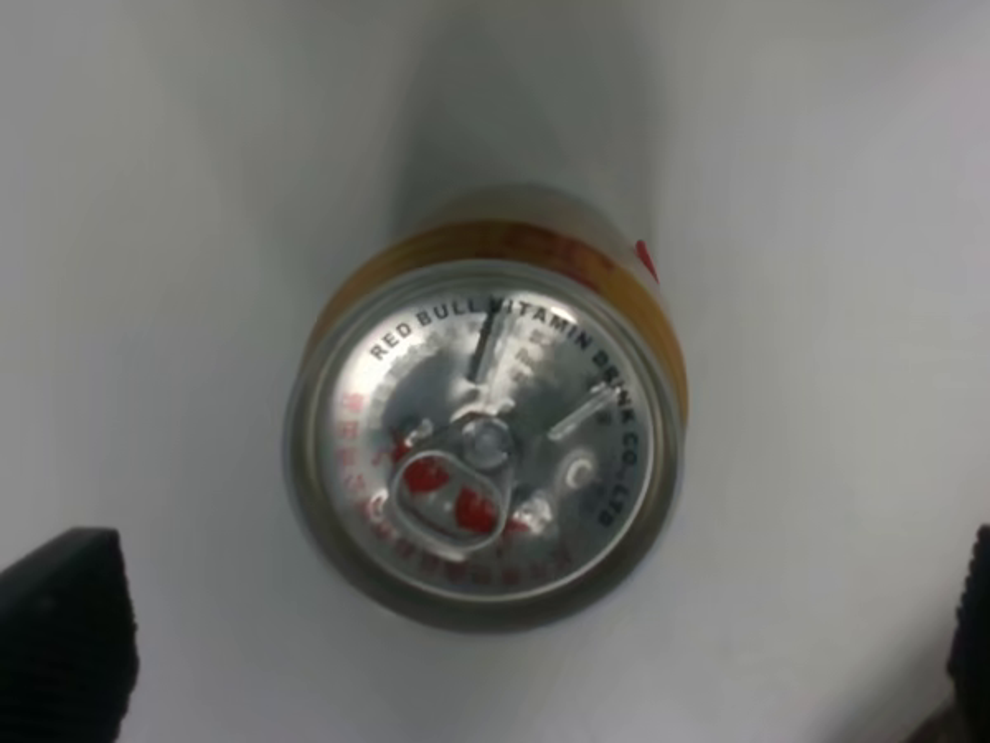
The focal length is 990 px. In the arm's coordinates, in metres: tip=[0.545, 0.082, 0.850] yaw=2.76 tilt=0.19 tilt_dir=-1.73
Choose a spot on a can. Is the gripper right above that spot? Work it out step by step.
Can: at (485, 428)
Where the gripper would land: (563, 516)
Error right in the picture ≈ -0.011 m
Error up in the picture ≈ 0.014 m
Picture right, in the arm's axes = (cos(yaw), sin(yaw)) = (cos(2.76), sin(2.76)) = (-0.928, 0.372)
Picture up, in the arm's axes = (-sin(yaw), cos(yaw)) = (-0.372, -0.928)
Move = error right × picture right + error up × picture up = -0.011 × (-0.928, 0.372) + 0.014 × (-0.372, -0.928) = (0.005, -0.017) m
Target = tip + move = (0.545, 0.082) + (0.005, -0.017) = (0.550, 0.065) m
Distance to move = √(0.005² + (-0.017)²) = 0.018 m
Lined up (within 0.02 m)? 0.018 < 0.02, so yes
